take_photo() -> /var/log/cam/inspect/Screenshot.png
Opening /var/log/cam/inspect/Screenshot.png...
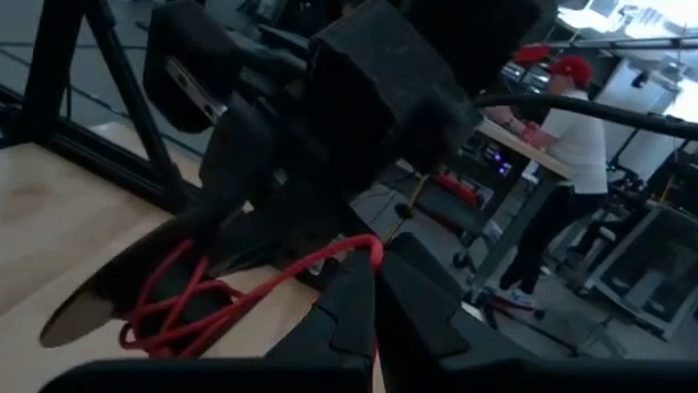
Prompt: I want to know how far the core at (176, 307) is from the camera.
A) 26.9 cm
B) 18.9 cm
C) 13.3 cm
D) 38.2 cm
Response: C

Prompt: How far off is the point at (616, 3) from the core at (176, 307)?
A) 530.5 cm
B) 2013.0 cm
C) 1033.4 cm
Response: A

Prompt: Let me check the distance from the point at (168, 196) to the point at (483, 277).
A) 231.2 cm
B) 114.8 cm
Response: A

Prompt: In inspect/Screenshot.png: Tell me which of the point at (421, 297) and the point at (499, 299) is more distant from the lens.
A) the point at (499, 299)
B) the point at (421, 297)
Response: A

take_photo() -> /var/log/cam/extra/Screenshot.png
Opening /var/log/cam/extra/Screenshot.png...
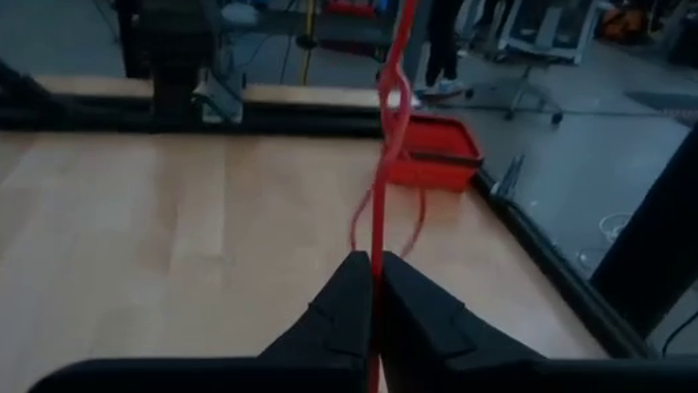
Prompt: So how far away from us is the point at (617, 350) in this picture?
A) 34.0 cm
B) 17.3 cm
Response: A

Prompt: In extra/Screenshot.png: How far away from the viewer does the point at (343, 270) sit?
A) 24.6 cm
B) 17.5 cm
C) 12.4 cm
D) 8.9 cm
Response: D

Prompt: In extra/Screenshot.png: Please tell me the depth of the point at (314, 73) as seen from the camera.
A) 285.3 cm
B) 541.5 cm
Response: A

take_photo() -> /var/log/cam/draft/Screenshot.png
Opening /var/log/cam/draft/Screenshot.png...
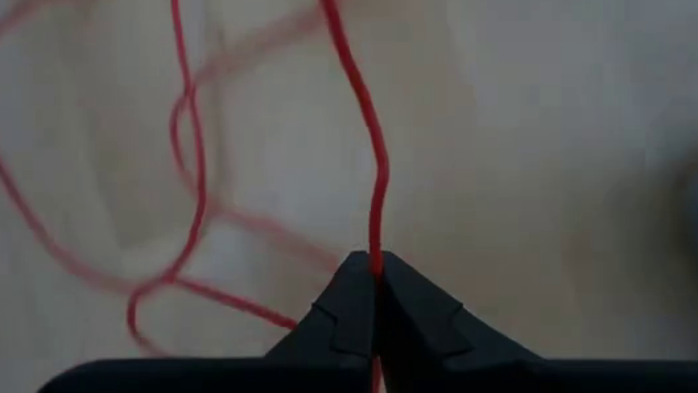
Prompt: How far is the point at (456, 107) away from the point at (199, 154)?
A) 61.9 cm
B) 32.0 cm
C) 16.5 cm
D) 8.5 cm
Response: D

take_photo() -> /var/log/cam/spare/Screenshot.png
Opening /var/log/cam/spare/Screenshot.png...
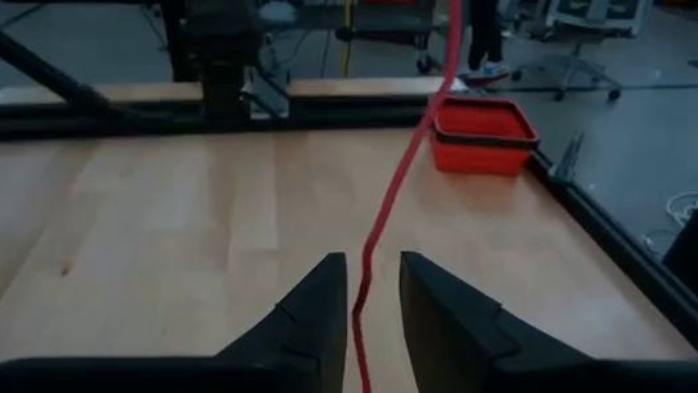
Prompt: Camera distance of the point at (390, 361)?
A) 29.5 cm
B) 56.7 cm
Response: A

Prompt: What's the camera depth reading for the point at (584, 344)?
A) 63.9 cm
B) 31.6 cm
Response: B

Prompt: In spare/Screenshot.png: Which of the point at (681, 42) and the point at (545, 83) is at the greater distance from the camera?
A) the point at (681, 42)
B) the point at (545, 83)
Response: A

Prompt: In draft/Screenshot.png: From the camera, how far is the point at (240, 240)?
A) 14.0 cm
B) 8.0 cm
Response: A

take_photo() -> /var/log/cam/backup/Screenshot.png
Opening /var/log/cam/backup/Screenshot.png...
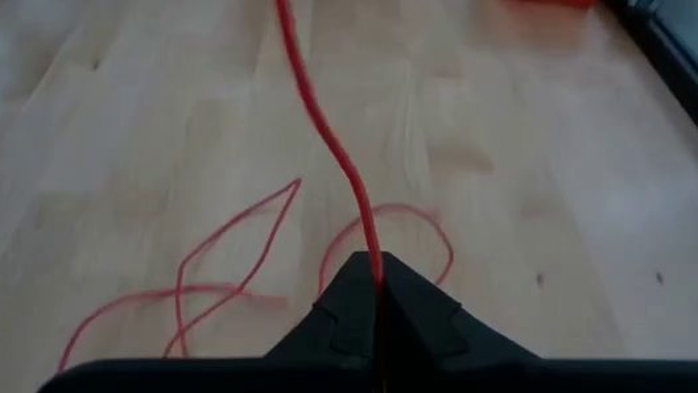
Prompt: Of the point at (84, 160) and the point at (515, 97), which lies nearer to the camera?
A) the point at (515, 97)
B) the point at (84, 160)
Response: B

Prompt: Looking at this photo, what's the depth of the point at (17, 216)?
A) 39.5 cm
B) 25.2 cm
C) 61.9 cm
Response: B

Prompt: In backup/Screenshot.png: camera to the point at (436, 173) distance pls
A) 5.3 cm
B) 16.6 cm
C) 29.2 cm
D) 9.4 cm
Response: C

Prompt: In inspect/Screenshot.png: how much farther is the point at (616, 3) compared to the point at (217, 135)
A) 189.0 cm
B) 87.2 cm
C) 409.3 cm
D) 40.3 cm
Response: C

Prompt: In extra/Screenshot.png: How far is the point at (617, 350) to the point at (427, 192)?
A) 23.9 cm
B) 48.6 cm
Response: A

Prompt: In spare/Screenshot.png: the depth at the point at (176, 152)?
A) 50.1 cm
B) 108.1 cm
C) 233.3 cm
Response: A

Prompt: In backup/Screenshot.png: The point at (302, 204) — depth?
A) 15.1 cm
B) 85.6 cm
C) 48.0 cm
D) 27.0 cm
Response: D

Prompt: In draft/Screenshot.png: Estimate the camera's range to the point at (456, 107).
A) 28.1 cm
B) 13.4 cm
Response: B

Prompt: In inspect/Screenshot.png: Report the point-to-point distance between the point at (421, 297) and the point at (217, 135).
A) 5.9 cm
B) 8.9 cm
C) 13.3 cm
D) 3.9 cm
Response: C

